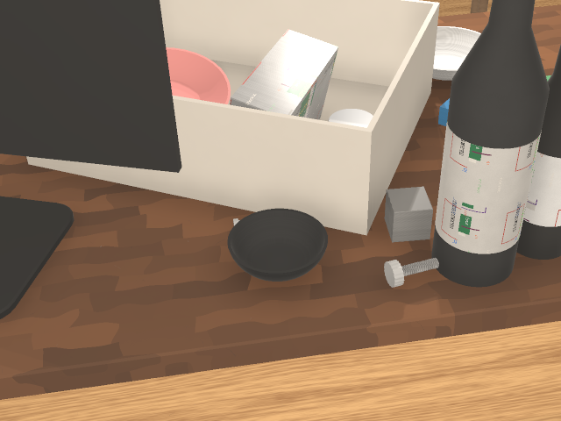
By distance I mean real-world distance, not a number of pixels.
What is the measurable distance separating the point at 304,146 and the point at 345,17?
298 mm

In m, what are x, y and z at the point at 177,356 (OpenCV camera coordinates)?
(-0.087, 0.124, 0.656)

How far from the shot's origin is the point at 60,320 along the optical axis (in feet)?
2.253

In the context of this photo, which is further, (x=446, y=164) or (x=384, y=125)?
(x=384, y=125)

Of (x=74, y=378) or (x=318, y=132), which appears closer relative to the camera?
(x=74, y=378)

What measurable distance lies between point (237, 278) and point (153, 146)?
0.165m

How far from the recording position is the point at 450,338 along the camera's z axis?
1.616m

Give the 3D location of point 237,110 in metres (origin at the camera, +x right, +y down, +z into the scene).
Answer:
(-0.041, -0.094, 0.732)

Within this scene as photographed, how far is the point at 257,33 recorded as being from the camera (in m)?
1.019

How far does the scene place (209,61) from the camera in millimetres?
928

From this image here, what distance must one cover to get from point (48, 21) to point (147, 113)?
99 mm

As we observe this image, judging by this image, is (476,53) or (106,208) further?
(106,208)

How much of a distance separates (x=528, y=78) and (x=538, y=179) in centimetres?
12.6

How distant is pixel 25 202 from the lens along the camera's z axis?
81.1 centimetres

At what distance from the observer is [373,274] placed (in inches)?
28.40

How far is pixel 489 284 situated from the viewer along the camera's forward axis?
0.702m

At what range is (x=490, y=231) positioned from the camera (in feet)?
2.175

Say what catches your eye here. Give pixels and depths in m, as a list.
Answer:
- cube [408, 214]: 0.736 m
- bolt [399, 272]: 0.692 m
